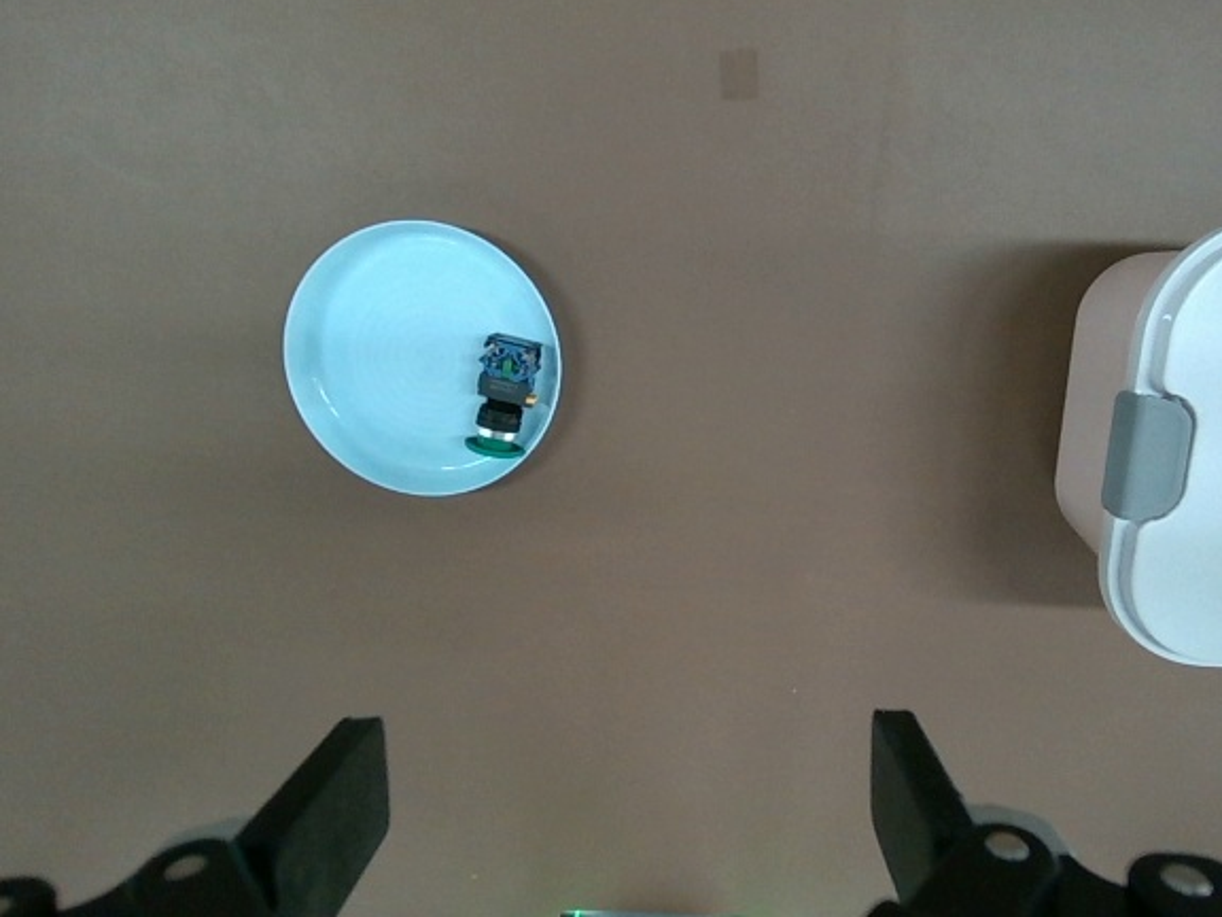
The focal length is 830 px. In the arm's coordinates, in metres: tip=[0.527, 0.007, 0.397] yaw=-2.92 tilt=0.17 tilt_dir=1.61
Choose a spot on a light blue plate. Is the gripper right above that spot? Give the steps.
Light blue plate: pixel (393, 313)
Spot straight below the gripper: (687, 359)
Error right in the picture ≈ -0.196 m
Error up in the picture ≈ 0.035 m
Picture right, in the arm's axes = (cos(yaw), sin(yaw)) = (cos(-2.92), sin(-2.92)) = (-0.976, -0.220)
Picture up, in the arm's axes = (-sin(yaw), cos(yaw)) = (0.220, -0.976)
Move = error right × picture right + error up × picture up = -0.196 × (-0.976, -0.220) + 0.035 × (0.220, -0.976) = (0.199, 0.009) m
New position = tip + move = (0.527, 0.007) + (0.199, 0.009) = (0.726, 0.016) m
Length of the move = √(0.199² + 0.009²) = 0.199 m
Lined up (within 0.02 m)? 0.199 ≥ 0.02, so no
